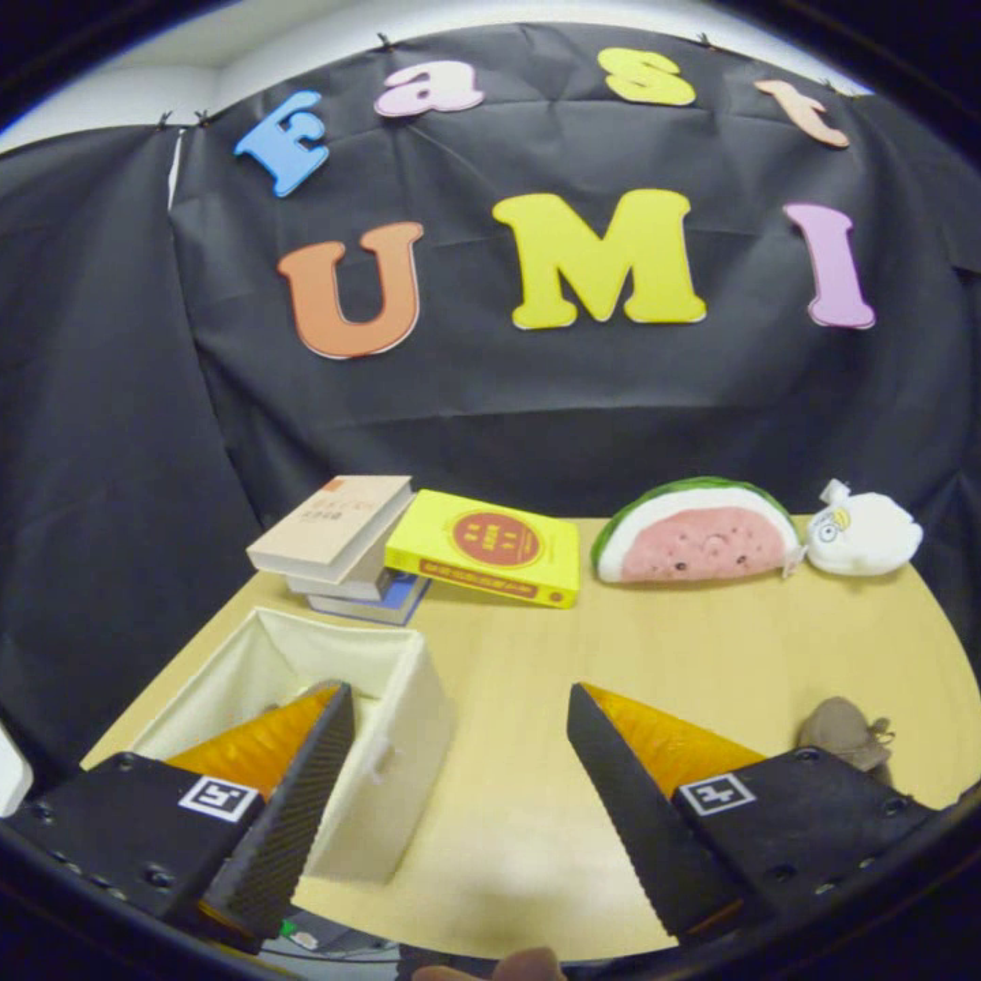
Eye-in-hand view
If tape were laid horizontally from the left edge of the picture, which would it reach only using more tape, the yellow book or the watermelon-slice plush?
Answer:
the watermelon-slice plush
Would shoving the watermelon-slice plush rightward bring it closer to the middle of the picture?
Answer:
no
